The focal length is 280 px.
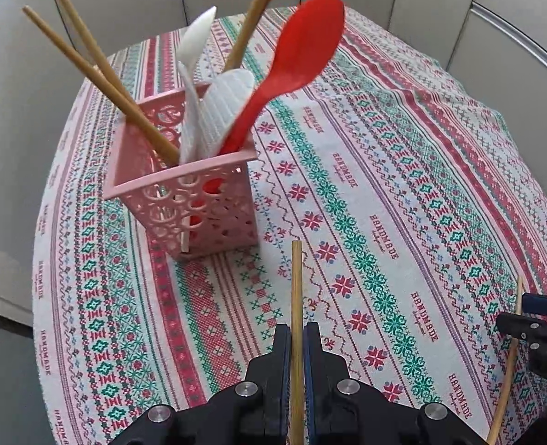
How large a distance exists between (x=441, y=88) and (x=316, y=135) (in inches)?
9.31

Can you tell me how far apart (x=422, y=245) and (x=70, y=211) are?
34.1cm

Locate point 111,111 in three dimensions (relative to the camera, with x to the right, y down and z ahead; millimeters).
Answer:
(-232, -166, 335)

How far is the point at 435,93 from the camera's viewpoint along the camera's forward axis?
1.013 feet

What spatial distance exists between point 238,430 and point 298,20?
0.442ft

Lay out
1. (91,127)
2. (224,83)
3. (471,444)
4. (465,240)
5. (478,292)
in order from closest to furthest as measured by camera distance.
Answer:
(471,444)
(224,83)
(478,292)
(465,240)
(91,127)

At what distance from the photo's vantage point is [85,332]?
7.17 inches

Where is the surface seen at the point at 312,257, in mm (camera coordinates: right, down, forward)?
(29, 26, 209)

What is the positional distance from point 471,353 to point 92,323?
307 mm

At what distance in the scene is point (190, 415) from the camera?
0.06 meters

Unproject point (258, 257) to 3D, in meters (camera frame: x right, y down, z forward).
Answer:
(-0.012, 0.026, 0.211)

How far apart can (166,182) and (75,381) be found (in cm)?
18.4

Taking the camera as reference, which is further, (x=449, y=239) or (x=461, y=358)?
(x=449, y=239)

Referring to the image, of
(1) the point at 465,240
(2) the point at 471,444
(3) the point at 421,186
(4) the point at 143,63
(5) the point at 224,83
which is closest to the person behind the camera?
(2) the point at 471,444

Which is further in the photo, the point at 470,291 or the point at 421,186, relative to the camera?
the point at 421,186

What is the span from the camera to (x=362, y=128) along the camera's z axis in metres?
0.28

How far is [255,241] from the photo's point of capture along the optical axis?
21.1cm

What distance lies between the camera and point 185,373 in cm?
16.9

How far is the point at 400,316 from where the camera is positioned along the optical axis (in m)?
0.18

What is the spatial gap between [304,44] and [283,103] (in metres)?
0.23

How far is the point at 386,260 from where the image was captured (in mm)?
205

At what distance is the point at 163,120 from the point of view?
17.2 cm

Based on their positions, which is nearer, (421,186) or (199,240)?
(199,240)
